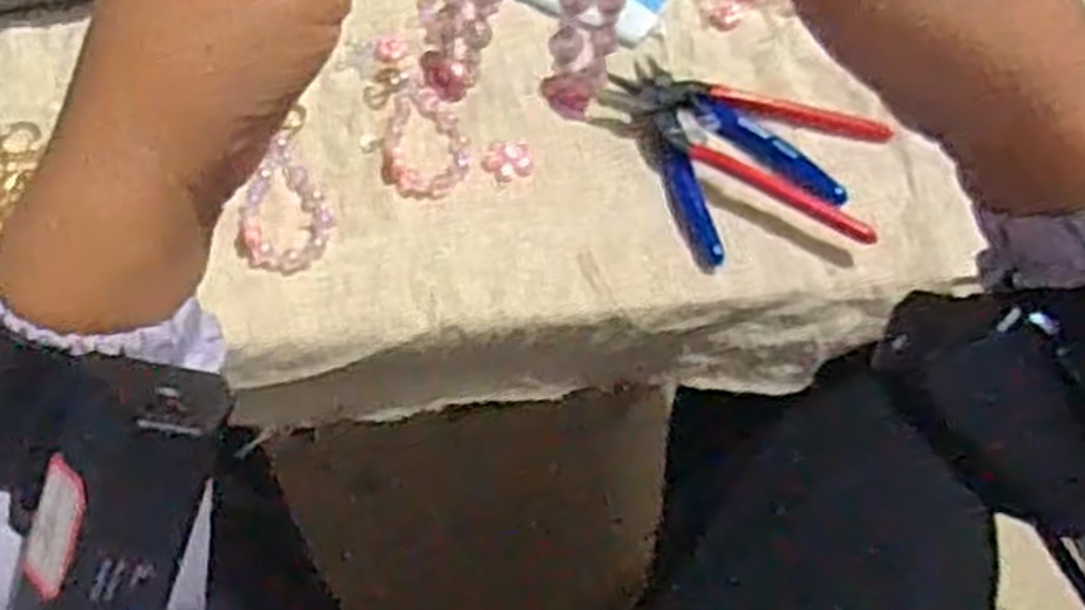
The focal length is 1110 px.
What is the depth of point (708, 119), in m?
0.548
